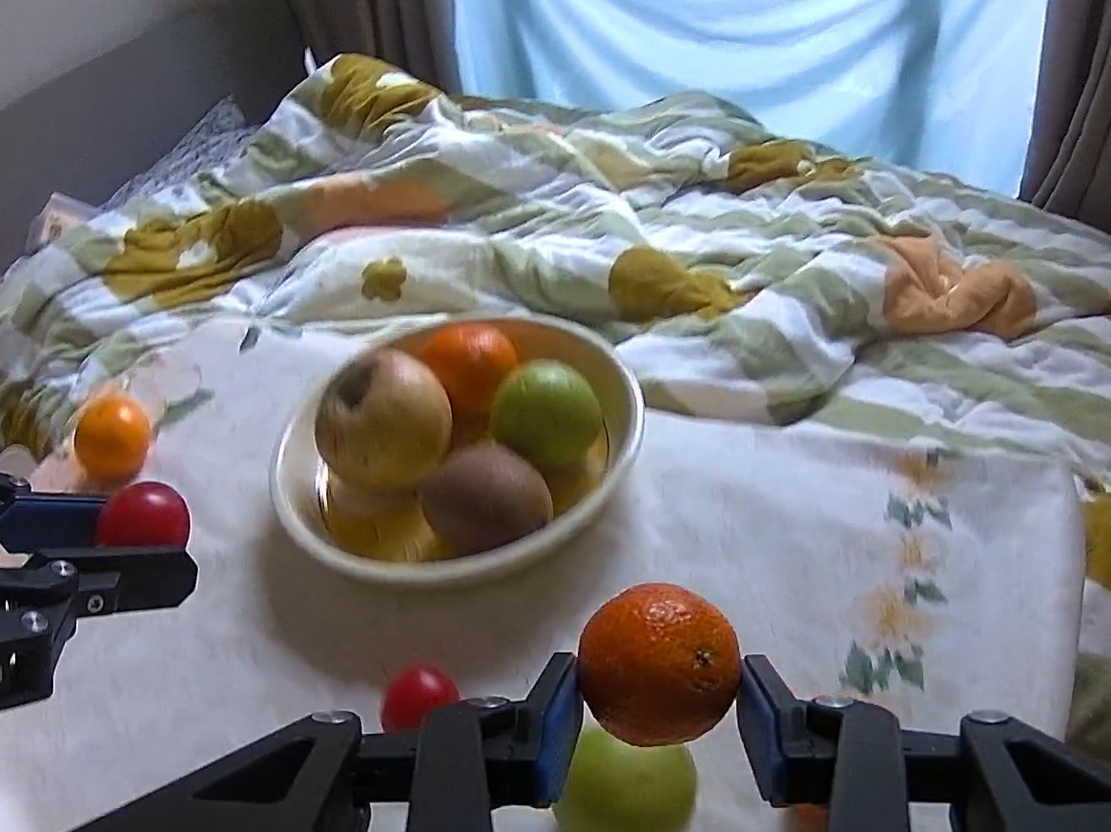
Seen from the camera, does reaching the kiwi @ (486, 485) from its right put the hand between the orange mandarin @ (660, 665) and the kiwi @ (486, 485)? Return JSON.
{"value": "yes"}

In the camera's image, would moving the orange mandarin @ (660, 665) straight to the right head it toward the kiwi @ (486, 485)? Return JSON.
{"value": "no"}

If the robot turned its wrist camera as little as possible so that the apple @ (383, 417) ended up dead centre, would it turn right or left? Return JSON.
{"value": "left"}

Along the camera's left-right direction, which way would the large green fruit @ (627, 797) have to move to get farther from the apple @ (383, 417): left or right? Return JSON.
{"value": "right"}

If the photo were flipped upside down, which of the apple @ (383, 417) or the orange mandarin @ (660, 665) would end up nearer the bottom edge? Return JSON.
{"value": "the apple"}

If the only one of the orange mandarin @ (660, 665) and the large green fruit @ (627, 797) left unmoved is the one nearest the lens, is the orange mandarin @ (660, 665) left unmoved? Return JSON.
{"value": "yes"}

